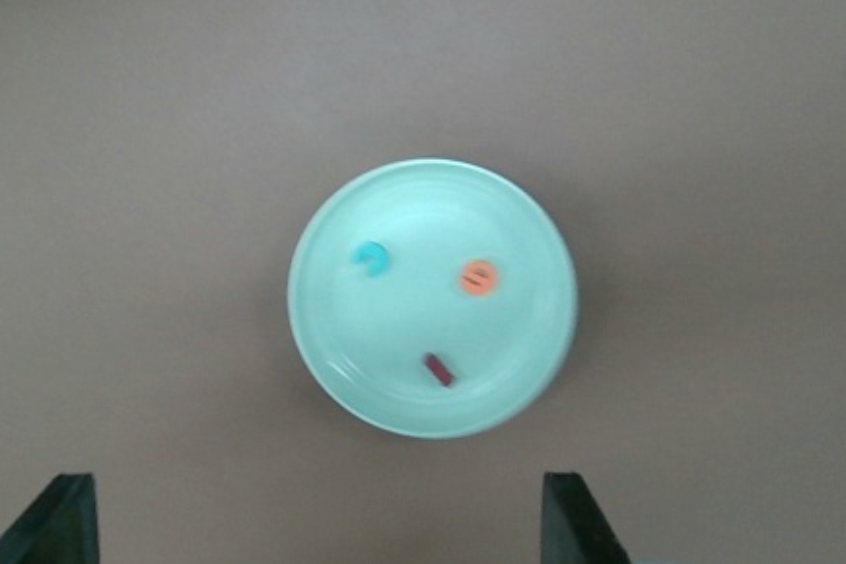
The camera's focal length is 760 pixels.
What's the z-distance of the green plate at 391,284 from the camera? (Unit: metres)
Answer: approximately 0.542 metres
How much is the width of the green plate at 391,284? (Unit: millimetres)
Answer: approximately 199 millimetres
